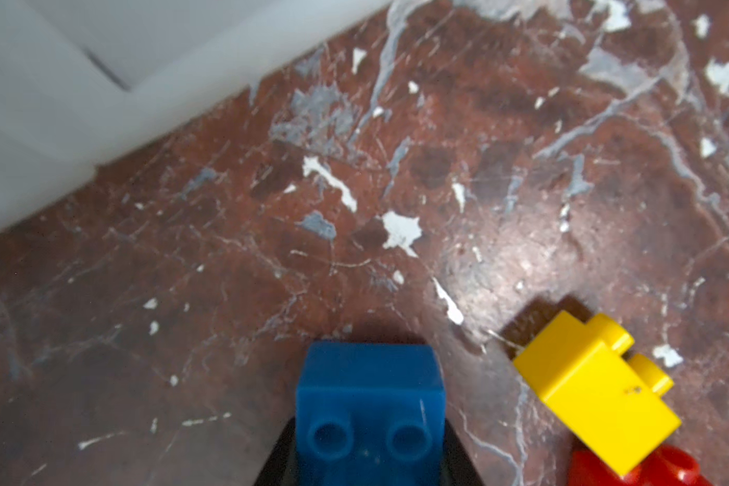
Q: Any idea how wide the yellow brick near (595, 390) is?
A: About 1.9 cm.
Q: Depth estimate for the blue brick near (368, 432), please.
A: About 7.4 cm.
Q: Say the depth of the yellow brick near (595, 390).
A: About 8.1 cm.
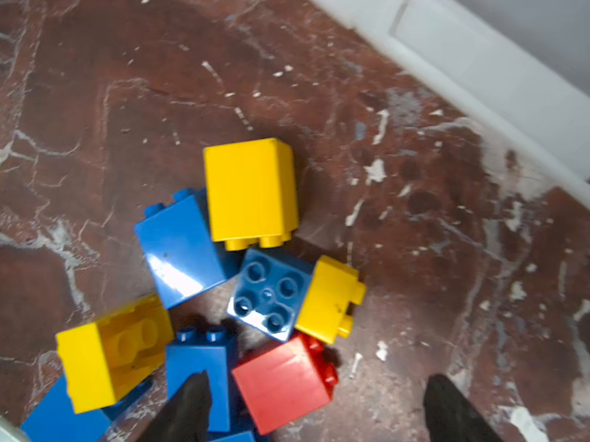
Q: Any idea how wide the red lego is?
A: About 4.3 cm.
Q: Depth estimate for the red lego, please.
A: About 16.3 cm.
